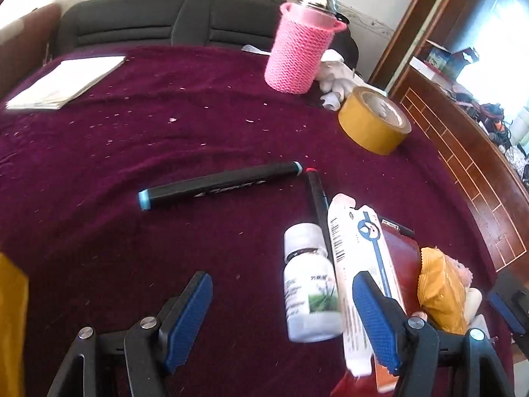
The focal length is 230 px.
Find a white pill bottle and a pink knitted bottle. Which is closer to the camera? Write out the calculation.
White pill bottle: pixel (310, 285), depth ≈ 13.3 cm
Pink knitted bottle: pixel (302, 49), depth ≈ 26.4 cm
Compare the depths: 13.3 < 26.4
Closer: white pill bottle
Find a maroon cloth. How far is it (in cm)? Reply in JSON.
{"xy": [126, 140], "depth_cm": 18.7}
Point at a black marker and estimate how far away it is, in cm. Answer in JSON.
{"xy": [222, 186], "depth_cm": 17.9}
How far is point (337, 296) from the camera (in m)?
0.135
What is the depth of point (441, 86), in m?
0.780
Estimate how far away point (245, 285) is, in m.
0.150
